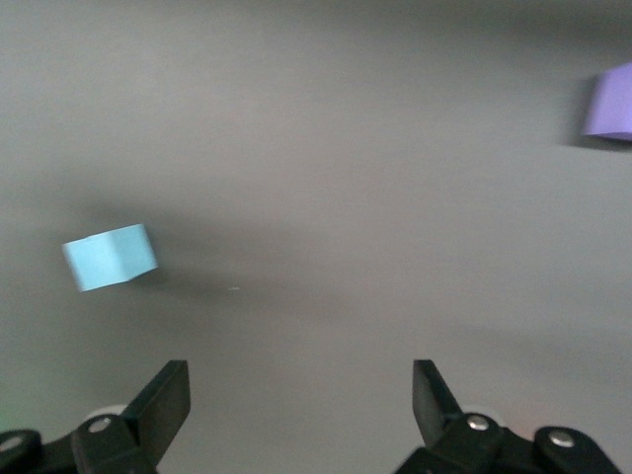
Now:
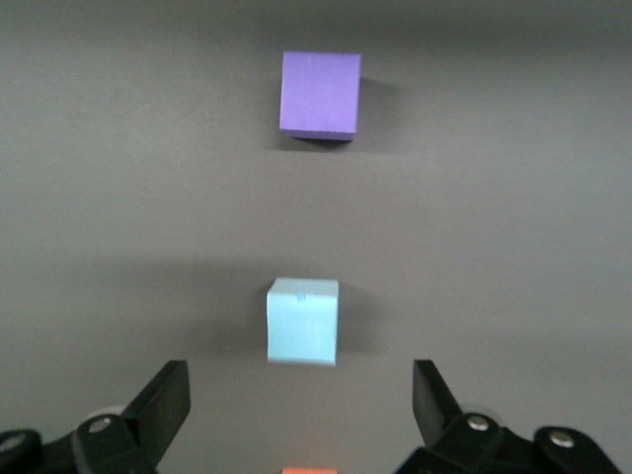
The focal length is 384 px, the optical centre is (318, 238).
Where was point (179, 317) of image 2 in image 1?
[437, 292]
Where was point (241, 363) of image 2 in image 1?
[489, 340]
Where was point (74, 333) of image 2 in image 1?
[333, 297]
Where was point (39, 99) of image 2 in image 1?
[338, 80]
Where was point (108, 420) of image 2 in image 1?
on the gripper
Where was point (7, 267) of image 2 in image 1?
[280, 232]
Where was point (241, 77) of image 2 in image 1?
[545, 72]
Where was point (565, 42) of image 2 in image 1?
out of view
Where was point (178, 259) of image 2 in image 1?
[447, 239]
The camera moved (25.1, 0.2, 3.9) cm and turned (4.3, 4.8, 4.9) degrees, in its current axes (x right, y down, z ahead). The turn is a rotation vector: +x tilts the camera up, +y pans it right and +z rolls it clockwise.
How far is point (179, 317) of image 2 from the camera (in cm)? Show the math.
In image 1: (437, 292)
Lens distortion: small
Without the rotation = (437, 292) rotated by (-4.3, -4.8, -4.9) degrees = (409, 311)
Disparity in x = 409 - 179 = 230 px
Pixels from centre = 409 - 318 = 91 px
Depth = (focal length × move right - pixels from centre × move ahead) / disparity = (384 × 25.1 - 91 × 3.9) / 230 = (9638.4 - 354.9) / 230 = 9283.5 / 230 = 40.4 cm
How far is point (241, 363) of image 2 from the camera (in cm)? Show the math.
In image 1: (489, 340)
Lens distortion: small
Without the rotation = (489, 340) rotated by (-4.3, -4.8, -4.9) degrees = (464, 354)
Disparity in x = 464 - 241 = 223 px
Pixels from centre = 464 - 318 = 146 px
Depth = (focal length × move right - pixels from centre × move ahead) / disparity = (384 × 25.1 - 146 × 3.9) / 223 = (9638.4 - 569.4) / 223 = 9069 / 223 = 40.7 cm
